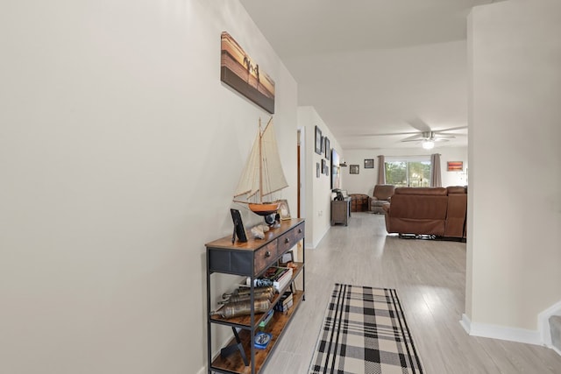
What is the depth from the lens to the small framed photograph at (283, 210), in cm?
234.0
